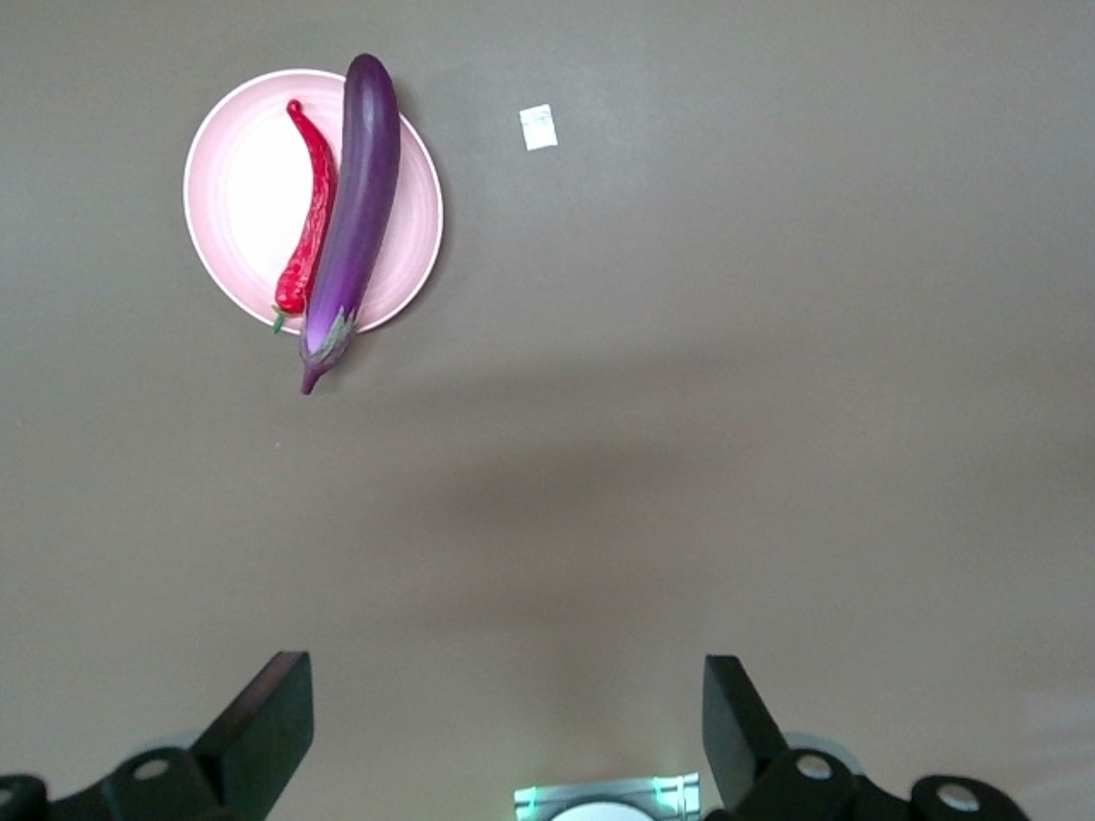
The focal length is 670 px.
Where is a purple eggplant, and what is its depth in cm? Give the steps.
Location: (370, 110)
Opposite edges: (329, 370), (382, 66)
Apparent size = √((382 − 329)² + (370 − 66)²) = 309 px
Actual size ≈ 22.6 cm
Depth = focal length × actual size ÷ apparent size = 670 × 22.6 ÷ 309 = 49.0 cm
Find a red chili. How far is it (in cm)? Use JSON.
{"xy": [295, 283], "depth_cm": 51.2}
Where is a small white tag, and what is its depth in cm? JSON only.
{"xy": [538, 124], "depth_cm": 51.8}
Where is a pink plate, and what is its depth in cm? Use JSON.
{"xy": [248, 170], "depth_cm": 52.2}
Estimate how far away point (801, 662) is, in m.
0.639
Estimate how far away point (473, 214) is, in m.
0.536
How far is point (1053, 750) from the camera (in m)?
0.669
